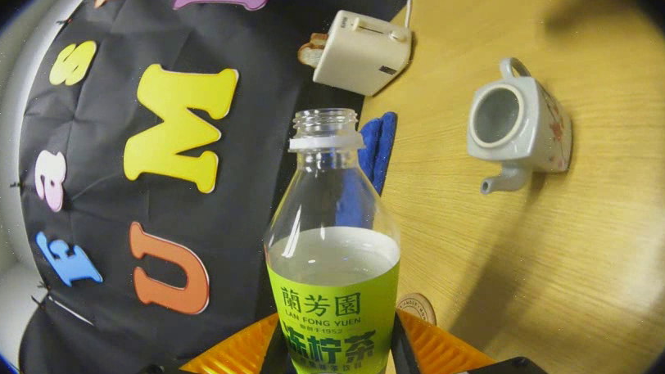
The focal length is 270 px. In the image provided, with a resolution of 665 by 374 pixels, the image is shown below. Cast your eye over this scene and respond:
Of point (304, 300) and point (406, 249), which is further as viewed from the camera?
point (406, 249)

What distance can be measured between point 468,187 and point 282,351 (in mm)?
208

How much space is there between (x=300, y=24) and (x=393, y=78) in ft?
1.165

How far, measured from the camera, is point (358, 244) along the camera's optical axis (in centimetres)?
8.5

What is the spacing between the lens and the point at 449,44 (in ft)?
0.905

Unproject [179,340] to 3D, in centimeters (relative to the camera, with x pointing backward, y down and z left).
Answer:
(-59.3, 54.3, 49.7)

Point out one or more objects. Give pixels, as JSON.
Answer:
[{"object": "uncapped water bottle", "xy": [335, 268]}]

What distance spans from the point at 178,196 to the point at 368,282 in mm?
640

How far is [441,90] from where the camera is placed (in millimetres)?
293

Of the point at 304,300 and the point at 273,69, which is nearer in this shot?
the point at 304,300

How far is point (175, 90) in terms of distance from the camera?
53.1 cm

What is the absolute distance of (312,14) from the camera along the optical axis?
1.836 feet

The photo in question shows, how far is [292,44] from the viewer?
1.866 feet

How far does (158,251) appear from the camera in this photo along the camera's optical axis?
0.590 metres

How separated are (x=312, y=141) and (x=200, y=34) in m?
0.709

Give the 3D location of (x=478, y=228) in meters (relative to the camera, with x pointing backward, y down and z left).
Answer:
(-0.188, 0.037, -0.120)

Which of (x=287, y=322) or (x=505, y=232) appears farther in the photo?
(x=505, y=232)

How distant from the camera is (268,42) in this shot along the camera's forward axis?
1.823ft
